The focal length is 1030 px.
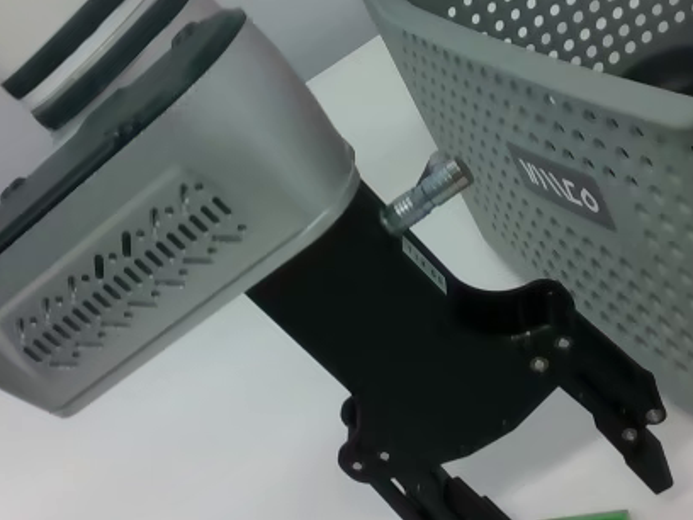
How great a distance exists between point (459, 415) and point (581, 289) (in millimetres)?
133

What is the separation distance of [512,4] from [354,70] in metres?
0.264

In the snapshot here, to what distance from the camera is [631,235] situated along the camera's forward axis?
1.079 ft

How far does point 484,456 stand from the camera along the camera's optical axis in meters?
0.417

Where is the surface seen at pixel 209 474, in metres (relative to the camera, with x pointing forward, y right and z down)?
(0.484, -0.064, 0.100)

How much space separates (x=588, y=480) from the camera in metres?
0.386

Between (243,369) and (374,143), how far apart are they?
200mm

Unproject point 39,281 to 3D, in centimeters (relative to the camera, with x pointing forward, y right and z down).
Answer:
(22.5, -6.8, 0.5)

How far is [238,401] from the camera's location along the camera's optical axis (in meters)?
0.517

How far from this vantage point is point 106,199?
0.213m

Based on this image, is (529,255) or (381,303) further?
(529,255)

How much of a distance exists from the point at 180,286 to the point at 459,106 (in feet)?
0.677

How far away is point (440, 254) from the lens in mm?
536

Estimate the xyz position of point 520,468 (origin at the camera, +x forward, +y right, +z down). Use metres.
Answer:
(0.405, 0.067, 0.080)

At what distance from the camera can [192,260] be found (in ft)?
0.731

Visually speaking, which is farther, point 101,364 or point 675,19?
point 675,19

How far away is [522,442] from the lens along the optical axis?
414 mm

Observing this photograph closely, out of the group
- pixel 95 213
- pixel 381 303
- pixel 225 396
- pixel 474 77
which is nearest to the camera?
pixel 95 213

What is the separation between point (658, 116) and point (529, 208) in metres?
0.142

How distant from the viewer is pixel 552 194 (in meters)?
0.367

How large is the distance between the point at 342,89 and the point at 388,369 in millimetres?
505

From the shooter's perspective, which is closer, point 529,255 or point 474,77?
point 474,77

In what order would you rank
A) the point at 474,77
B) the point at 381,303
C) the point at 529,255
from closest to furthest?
the point at 381,303
the point at 474,77
the point at 529,255
